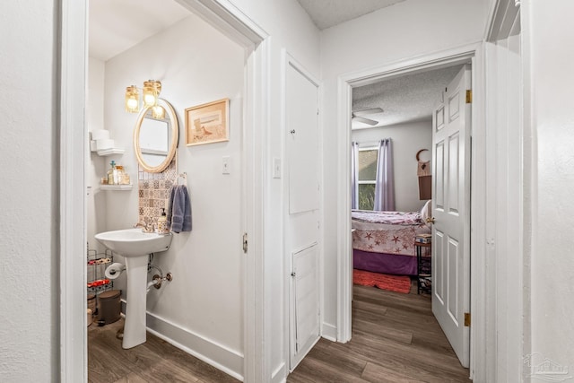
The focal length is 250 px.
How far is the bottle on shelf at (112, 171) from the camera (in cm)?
245.5
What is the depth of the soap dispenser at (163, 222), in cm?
204.3
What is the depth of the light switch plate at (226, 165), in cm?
175.0
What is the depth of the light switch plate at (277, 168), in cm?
156.2
